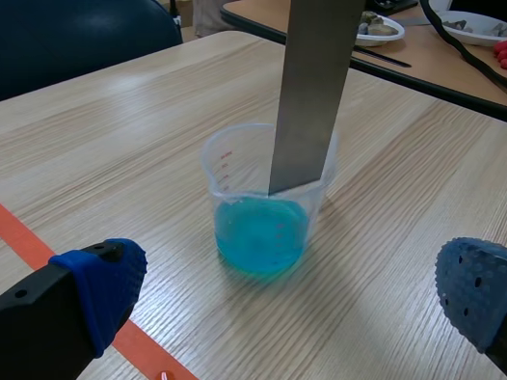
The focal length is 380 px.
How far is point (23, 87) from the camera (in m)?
0.49
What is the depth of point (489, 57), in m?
0.69
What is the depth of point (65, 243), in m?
0.31
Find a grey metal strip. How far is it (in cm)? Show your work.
Position in the image: (311, 92)
Opposite edges: (280, 92), (341, 99)
Apparent size = √((341 - 280)² + (99 - 92)²) = 61 px
Real size ≈ 3.6 cm
Distance from the camera = focal length · real size / apparent size = 380 · 3.6 / 61 = 22.4 cm
